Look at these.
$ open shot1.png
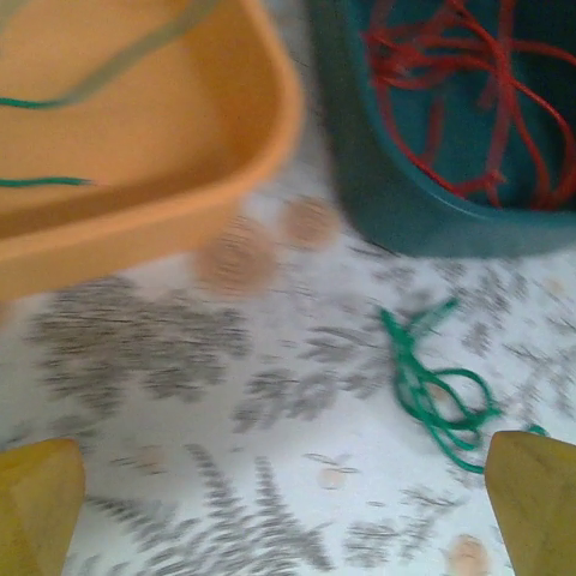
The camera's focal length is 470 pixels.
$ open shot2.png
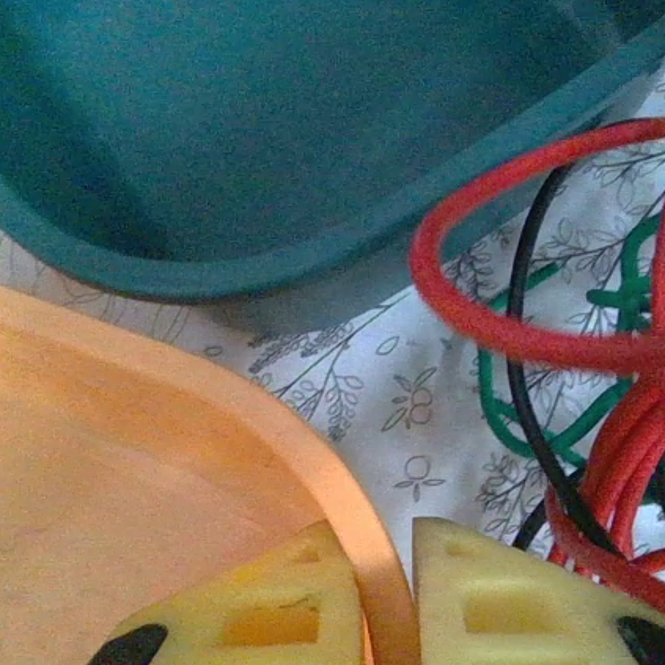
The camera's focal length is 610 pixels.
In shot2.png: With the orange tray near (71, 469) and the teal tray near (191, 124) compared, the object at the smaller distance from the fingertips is the orange tray.
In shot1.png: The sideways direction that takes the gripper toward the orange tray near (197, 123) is left.
